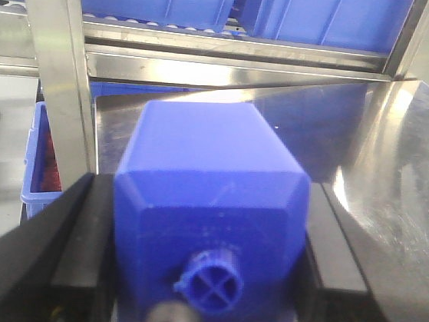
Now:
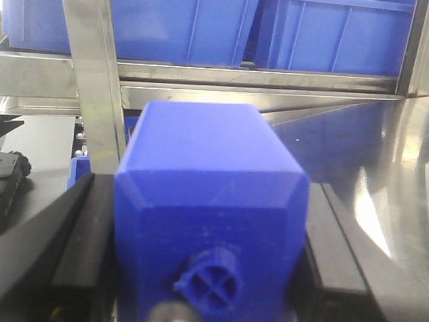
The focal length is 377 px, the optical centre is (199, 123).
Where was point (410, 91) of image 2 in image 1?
[398, 73]
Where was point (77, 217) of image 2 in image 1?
on the gripper
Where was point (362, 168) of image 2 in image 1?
[340, 168]
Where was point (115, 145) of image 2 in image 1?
[79, 115]
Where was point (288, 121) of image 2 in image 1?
[269, 101]
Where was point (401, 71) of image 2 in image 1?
[393, 49]
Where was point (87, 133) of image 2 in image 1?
[46, 101]
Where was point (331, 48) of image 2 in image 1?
[324, 19]
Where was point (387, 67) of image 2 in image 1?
[380, 42]
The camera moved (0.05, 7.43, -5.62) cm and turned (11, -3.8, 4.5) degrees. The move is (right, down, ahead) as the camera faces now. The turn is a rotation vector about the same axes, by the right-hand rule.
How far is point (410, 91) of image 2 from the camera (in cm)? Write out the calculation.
In image 1: (398, 73)
Lens distortion: small
Without the rotation = (398, 73) rotated by (-11, 3.8, -4.5) degrees = (427, 128)
Parallax in y = 128 − 91 = 37 px
Pixels from centre = 128 − 123 = 5 px
Depth = (focal length × move down − pixels from centre × move ahead) / parallax = (377 × 7.43 − 5 × (-5.62)) / 37 = (2801.11 − (-28.1)) / 37 = 2829.21 / 37 = 76.5 cm
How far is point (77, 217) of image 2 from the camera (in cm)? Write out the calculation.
In image 1: it moves with the camera, so can't triangulate
Estimated depth ≈ 9.6 cm
